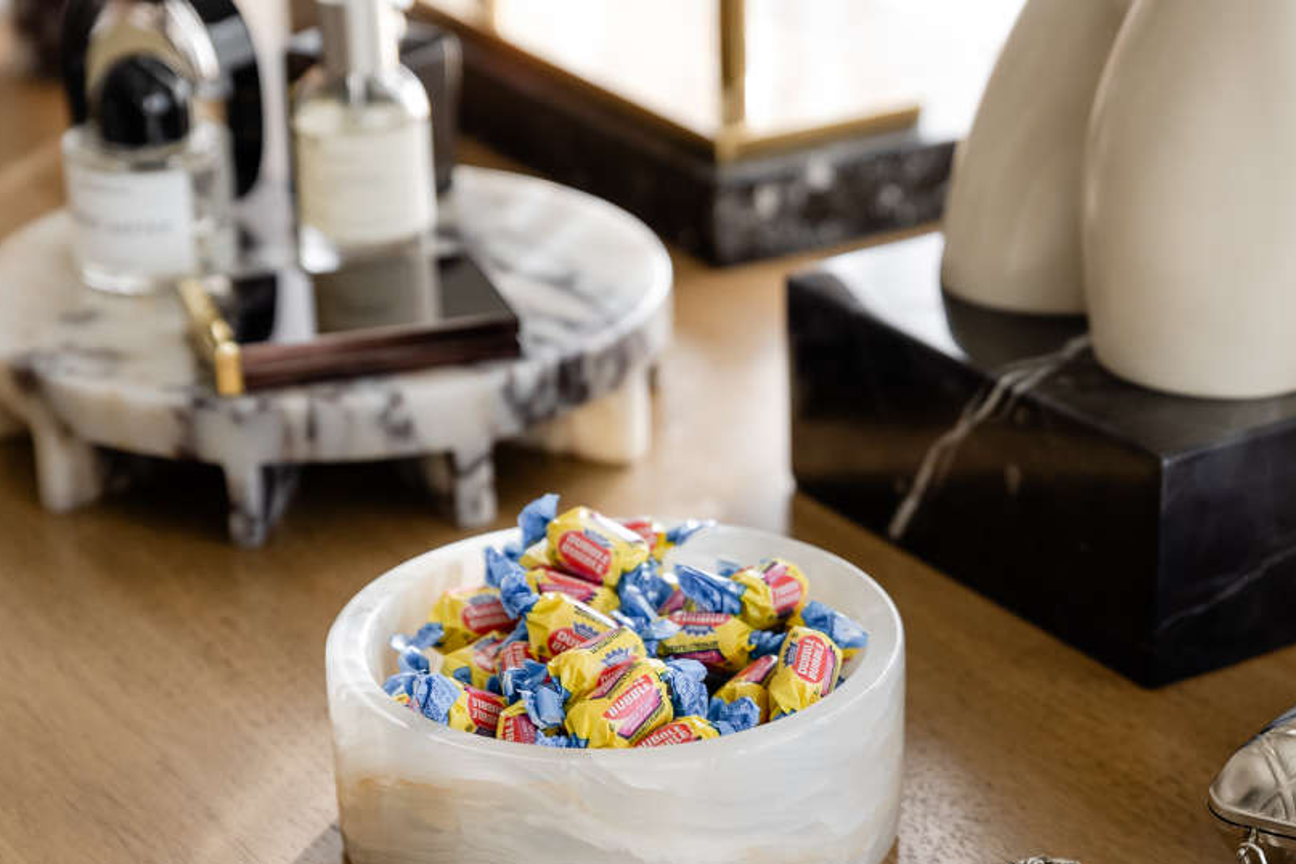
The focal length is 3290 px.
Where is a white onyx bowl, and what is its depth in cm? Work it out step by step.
Location: (615, 802)
Edges: (344, 790), (898, 790)
Size in the image = 898 - 344 = 554 px
Real size: about 15.6 cm
Depth = focal length * real size / size in the image = 3290 * 15.6 / 554 = 92.6 cm
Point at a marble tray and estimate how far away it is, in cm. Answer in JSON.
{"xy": [381, 416], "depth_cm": 114.2}
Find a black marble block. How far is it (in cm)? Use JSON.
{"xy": [1113, 468], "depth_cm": 105.3}
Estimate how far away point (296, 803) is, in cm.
101.7
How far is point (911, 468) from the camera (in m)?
1.157
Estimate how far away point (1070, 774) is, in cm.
103.6
